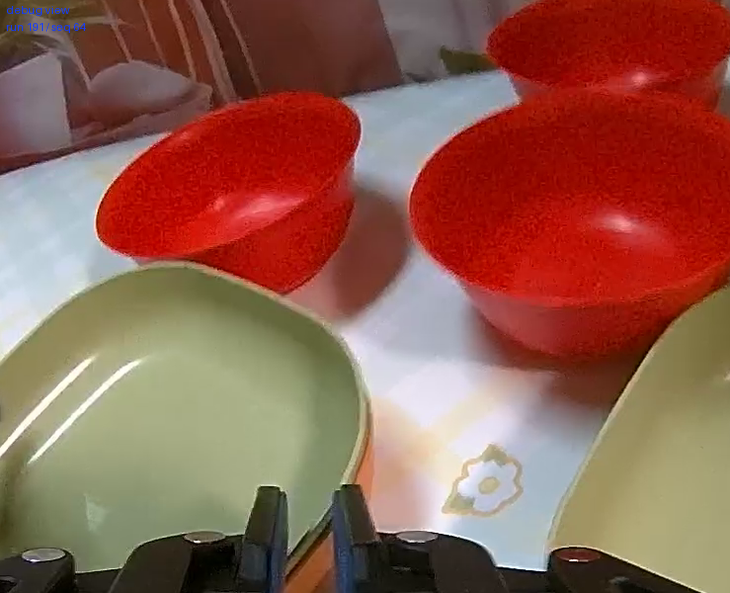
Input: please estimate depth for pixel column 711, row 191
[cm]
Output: 23.4 centimeters
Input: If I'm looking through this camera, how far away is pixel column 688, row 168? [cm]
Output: 24.4 centimeters
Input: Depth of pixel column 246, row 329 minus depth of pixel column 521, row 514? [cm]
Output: 4.5 centimeters
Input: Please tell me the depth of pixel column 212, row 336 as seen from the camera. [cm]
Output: 25.8 centimeters
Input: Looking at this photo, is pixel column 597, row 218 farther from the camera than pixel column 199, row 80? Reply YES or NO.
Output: NO
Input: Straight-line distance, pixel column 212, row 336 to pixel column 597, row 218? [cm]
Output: 15.1 centimeters
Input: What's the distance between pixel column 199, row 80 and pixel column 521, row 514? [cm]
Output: 45.6 centimeters
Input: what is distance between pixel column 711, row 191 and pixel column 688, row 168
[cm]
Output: 1.5 centimeters
